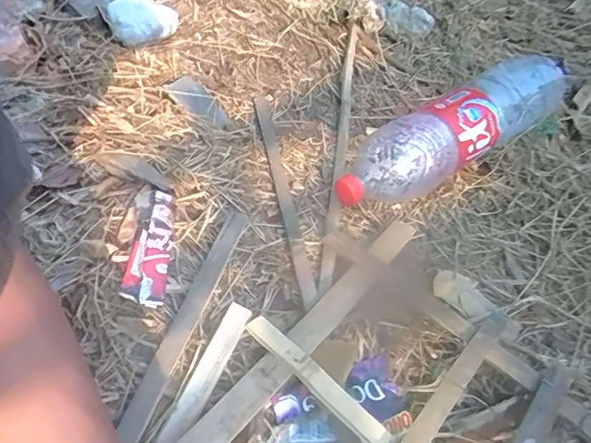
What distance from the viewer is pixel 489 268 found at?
511mm

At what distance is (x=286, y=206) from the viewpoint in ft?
1.687

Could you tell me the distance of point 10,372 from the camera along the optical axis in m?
0.238

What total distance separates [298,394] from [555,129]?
47.9 cm

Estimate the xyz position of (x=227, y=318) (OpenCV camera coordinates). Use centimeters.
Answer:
(-5.6, 8.0, 41.2)

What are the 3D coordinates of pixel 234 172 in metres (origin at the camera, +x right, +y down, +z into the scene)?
(-0.064, -0.051, 0.519)

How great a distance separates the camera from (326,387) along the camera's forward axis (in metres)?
0.376

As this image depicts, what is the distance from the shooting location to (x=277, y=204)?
0.514 metres

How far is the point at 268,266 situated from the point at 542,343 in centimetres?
26.6

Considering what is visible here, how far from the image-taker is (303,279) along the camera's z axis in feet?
1.520

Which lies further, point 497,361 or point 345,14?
point 345,14

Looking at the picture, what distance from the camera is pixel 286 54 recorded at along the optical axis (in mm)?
677

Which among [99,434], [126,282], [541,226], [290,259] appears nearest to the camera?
[99,434]

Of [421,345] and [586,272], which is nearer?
[421,345]

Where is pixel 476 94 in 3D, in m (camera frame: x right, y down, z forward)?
(0.195, -0.137, 0.537)

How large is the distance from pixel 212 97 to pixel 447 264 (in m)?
0.320

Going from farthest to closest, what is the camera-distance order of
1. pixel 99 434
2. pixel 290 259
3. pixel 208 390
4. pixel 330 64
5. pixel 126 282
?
1. pixel 330 64
2. pixel 290 259
3. pixel 126 282
4. pixel 208 390
5. pixel 99 434

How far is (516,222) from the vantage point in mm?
547

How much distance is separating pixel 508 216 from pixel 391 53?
0.310 m

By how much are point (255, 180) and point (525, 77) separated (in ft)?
1.058

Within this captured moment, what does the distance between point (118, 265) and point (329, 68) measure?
0.409 metres

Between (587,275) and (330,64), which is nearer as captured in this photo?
(587,275)

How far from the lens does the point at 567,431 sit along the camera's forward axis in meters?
0.400
